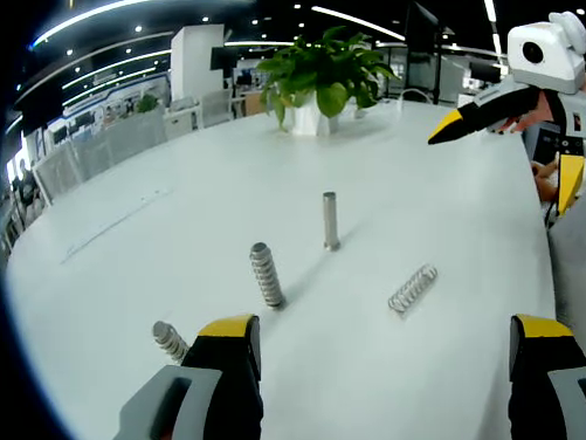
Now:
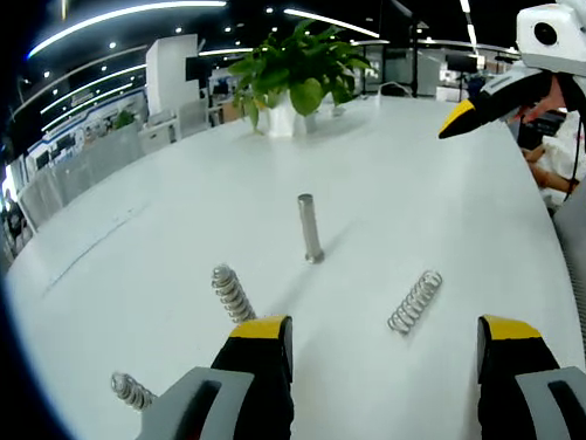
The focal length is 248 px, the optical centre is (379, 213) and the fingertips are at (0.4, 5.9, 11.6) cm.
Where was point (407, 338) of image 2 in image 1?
[403, 317]
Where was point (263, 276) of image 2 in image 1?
[287, 259]
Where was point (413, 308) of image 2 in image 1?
[410, 293]
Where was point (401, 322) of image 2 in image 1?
[399, 303]
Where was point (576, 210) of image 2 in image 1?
[569, 223]
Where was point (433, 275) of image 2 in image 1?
[430, 269]
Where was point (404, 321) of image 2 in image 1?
[402, 303]
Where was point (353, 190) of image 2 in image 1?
[370, 190]
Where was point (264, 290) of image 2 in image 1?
[287, 272]
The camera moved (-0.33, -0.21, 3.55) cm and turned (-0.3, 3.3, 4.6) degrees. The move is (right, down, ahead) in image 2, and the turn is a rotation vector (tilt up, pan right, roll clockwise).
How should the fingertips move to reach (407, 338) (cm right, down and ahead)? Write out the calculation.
Match in image 1: (403, 317)
Lens distortion: too large to triangulate
Estimated depth: about 14.1 cm
Right of the camera: about 1.8 cm
Down from the camera: about 7.9 cm
Offset = (right, down, depth) - fingertips = (1.8, 7.9, 14.1) - (0.4, 5.9, 11.6) = (1.4, 2.0, 2.5) cm
Would the fingertips close on that exact spot? no
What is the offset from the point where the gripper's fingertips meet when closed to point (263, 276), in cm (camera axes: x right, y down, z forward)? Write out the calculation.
Match in image 1: (287, 259)
Lens distortion: too large to triangulate
Estimated depth: about 18.4 cm
Right of the camera: about -9.5 cm
Down from the camera: about 5.2 cm
Offset = (right, down, depth) - fingertips = (-9.5, 5.2, 18.4) - (0.4, 5.9, 11.6) = (-9.9, -0.7, 6.8) cm
Would the fingertips close on that exact spot? no
